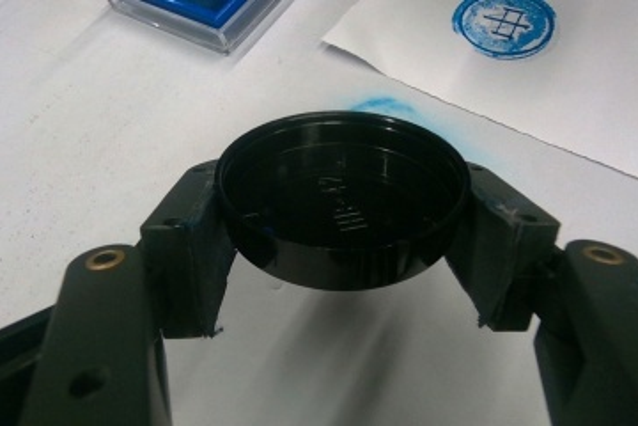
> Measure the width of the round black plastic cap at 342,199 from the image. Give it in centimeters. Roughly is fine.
5 centimeters
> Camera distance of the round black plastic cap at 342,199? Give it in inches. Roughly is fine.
4 inches
